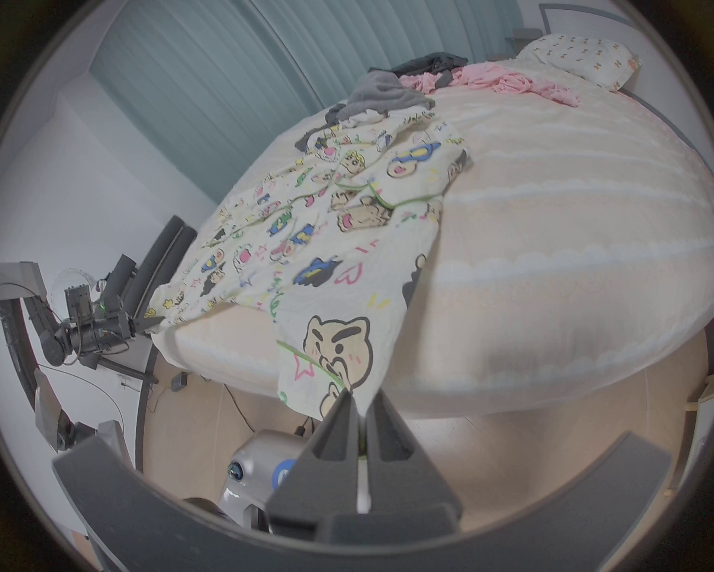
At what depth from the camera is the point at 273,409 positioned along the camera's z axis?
602 mm

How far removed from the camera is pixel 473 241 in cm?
13.2

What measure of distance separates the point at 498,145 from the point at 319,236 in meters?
0.248

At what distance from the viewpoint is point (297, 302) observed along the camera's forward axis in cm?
13.9

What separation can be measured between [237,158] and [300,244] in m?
2.045

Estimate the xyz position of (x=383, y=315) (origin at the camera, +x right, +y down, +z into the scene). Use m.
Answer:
(0.014, 0.015, 0.100)

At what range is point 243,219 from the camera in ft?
1.155

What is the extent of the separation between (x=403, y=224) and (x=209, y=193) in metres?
2.604

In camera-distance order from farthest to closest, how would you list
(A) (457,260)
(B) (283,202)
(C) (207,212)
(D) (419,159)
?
(C) (207,212)
(B) (283,202)
(D) (419,159)
(A) (457,260)

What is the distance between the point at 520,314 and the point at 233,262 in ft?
1.164

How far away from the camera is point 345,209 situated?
0.640 ft

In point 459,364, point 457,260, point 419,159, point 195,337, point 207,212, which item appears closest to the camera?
point 459,364

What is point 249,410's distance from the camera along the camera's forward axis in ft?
2.078

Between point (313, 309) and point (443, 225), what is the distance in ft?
0.410

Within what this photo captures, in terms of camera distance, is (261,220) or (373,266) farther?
(261,220)

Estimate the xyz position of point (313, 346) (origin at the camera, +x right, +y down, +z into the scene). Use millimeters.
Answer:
(-26, 36, 112)

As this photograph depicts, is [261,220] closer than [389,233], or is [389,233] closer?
[389,233]

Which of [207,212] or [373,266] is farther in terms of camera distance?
[207,212]

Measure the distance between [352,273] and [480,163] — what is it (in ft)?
0.632

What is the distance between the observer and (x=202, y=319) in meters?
0.254

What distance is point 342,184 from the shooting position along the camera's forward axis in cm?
23.2

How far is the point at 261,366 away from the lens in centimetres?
17.2

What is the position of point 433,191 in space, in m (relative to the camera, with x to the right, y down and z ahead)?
(0.071, -0.087, 0.158)
